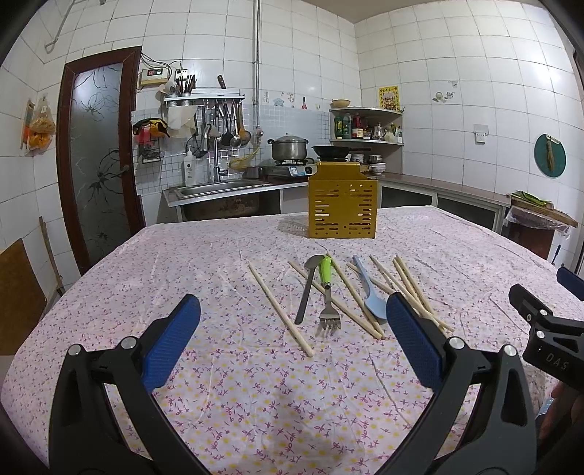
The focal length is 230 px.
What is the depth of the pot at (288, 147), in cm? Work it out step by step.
True size ≈ 23.3 cm
Edges: (272, 148), (306, 146)
Apparent size = √((306 − 272)² + (148 − 146)²) = 34 px
Depth = focal length × true size ÷ apparent size = 230 × 23.3 ÷ 34 = 157.6 cm
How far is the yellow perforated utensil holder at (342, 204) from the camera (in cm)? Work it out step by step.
True size ≈ 15.0 cm
Edges: (308, 200), (376, 200)
Apparent size = 376 − 308 = 68 px
Depth = focal length × true size ÷ apparent size = 230 × 15.0 ÷ 68 = 50.7 cm
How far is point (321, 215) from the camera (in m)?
0.484
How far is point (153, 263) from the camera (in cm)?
38.3
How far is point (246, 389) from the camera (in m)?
0.159
